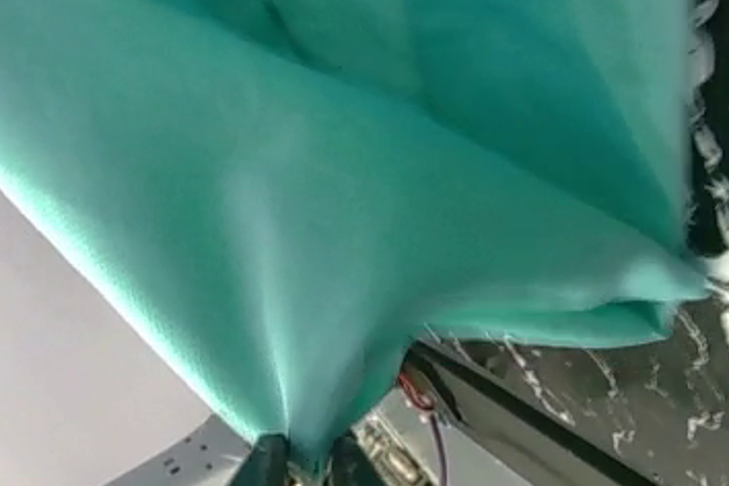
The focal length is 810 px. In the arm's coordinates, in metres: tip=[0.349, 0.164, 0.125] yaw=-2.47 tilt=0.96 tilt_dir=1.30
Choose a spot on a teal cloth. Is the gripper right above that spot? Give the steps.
Teal cloth: pixel (256, 134)
Going straight down, the gripper lands at: (477, 292)
Gap right in the picture ≈ -0.057 m
Gap up in the picture ≈ -0.011 m (measured in the arm's xy plane; from this camera angle, the point appears above the landing spot)
Picture right, in the arm's axes = (cos(yaw), sin(yaw)) = (cos(-2.47), sin(-2.47)) = (-0.783, -0.622)
Picture up, in the arm's axes = (-sin(yaw), cos(yaw)) = (0.622, -0.783)
Move = gap right × picture right + gap up × picture up = -0.057 × (-0.783, -0.622) + (-0.011) × (0.622, -0.783) = (0.038, 0.044) m
New position = tip + move = (0.349, 0.164) + (0.038, 0.044) = (0.387, 0.208) m
Distance to move = √(0.038² + 0.044²) = 0.058 m
Lined up (within 0.02 m)? 0.058 ≥ 0.02, so no
